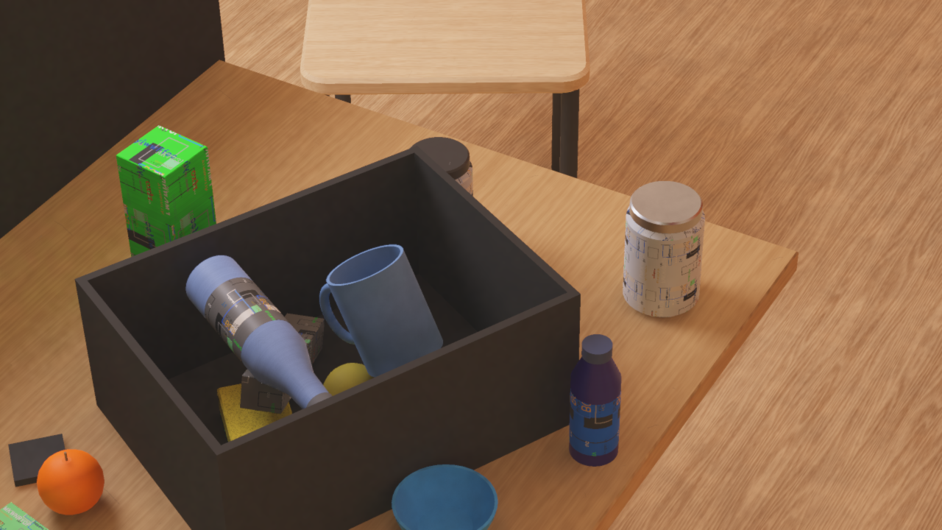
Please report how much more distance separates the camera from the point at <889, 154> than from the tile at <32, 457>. How much farther the point at <889, 154> is than the tile at <32, 457> from the camera: 1.62 meters.
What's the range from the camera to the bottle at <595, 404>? The bottle at <595, 404> appears at a camera distance of 1.99 meters.
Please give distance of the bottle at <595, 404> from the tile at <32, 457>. distance from the bottle at <595, 404> to the tile at <32, 457> is roughly 0.57 meters
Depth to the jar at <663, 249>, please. In this image, the depth of the jar at <663, 249> is roughly 2.16 meters.
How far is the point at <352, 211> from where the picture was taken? The z-distance from the camera to the point at <352, 211> is 2.17 meters.
